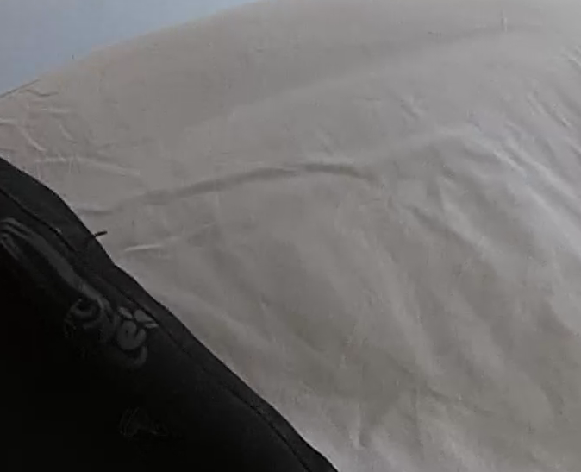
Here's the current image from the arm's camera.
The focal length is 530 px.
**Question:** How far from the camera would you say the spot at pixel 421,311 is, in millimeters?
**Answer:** It's roughly 204 millimeters from the lens.

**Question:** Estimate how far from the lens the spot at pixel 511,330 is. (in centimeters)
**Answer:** That's 20.2 centimeters.

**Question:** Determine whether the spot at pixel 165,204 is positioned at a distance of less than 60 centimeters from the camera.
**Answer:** Yes.

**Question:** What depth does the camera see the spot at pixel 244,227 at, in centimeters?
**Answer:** It's 22.1 centimeters away.

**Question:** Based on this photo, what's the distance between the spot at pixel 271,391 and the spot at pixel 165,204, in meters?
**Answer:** approx 0.094 meters

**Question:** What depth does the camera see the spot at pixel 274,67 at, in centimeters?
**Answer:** Depth: 28.6 centimeters.

